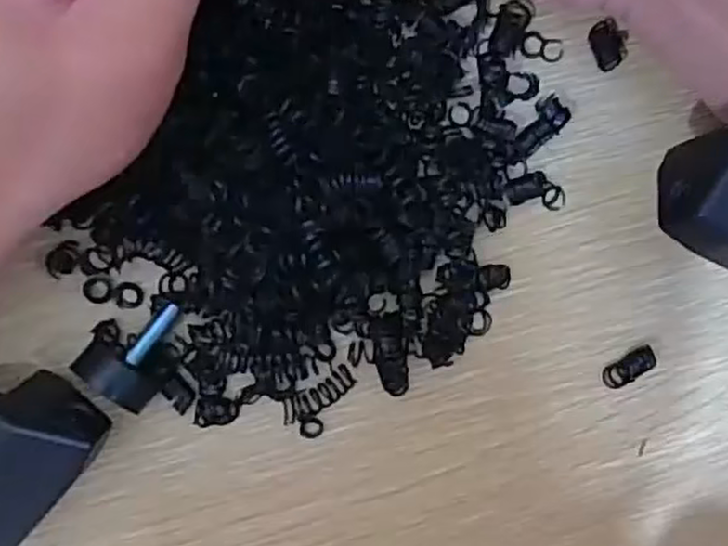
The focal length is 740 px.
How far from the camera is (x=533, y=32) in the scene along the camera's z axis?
0.230m

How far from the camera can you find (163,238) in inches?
8.97

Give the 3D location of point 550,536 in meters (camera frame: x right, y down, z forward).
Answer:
(0.064, 0.090, 0.253)

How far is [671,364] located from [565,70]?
0.347 ft

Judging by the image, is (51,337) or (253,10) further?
(51,337)

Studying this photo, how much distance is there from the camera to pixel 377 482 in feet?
0.829

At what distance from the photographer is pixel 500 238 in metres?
0.239

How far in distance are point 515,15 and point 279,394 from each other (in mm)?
143

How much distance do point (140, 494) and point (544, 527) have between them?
0.134 metres

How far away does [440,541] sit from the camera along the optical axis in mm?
255

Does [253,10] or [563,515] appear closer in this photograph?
[253,10]

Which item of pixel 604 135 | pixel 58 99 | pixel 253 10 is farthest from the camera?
pixel 604 135

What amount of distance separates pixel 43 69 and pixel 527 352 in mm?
163

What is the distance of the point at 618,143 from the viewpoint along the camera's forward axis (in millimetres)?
234

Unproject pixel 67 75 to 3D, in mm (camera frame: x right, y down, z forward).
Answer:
(-63, -42, 164)

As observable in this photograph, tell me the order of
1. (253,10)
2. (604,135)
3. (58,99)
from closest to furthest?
(58,99) < (253,10) < (604,135)

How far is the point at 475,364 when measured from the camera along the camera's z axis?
24.6 cm

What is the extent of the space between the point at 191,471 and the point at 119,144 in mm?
118

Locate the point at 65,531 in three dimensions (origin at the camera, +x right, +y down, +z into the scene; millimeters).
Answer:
(-94, 82, 255)

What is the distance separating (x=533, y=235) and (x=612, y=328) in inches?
1.65

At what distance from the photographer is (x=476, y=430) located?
0.249 metres

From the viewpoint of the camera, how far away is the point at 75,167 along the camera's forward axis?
0.182 meters
